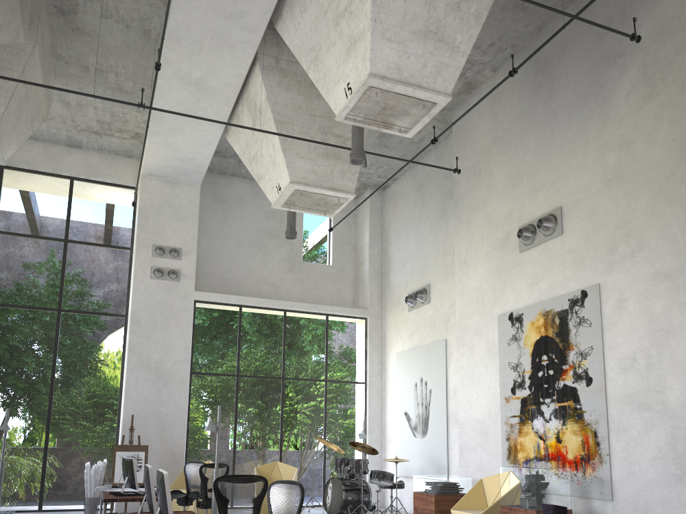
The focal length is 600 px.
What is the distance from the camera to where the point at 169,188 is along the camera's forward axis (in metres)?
14.9

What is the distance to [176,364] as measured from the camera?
13740 millimetres

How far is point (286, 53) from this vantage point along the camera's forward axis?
11.0 m

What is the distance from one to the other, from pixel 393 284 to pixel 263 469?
586 cm

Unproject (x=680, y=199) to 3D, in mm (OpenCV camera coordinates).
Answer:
(4202, -697, 7688)

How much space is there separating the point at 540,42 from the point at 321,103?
387 centimetres

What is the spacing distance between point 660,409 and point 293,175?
651 centimetres

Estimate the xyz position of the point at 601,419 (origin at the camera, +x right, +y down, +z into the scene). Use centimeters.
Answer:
(359, 225, 815)

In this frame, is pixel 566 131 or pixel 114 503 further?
pixel 114 503

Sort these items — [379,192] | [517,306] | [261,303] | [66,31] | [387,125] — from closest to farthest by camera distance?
[387,125], [517,306], [66,31], [261,303], [379,192]

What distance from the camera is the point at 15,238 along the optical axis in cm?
3041

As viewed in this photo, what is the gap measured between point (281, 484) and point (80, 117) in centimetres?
1125

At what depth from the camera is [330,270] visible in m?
16.8

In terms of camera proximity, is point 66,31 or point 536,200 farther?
point 66,31

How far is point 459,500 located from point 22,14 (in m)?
9.37

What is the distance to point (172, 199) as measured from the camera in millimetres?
14858

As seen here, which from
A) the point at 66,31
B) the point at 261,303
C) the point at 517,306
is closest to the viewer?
the point at 517,306

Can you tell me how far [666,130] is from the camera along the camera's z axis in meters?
8.10

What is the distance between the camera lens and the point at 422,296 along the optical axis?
46.2 feet

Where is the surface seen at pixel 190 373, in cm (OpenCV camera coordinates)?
(-358, 271, 1387)

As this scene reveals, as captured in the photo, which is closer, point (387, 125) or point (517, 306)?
point (387, 125)

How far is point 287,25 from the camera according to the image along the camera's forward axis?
958cm

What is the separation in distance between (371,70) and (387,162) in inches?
313
